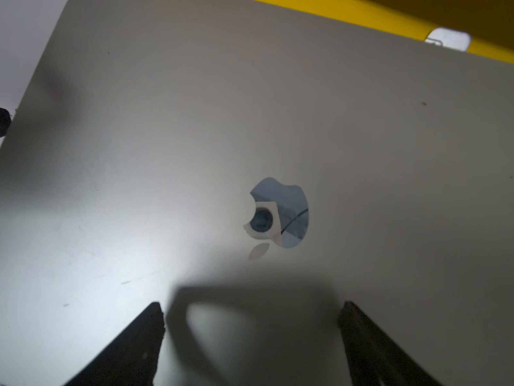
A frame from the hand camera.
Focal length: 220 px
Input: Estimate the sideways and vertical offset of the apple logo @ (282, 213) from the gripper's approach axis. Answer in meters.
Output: right: 0.015 and up: 0.032
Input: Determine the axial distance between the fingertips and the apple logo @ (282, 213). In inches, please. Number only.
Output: 1.0
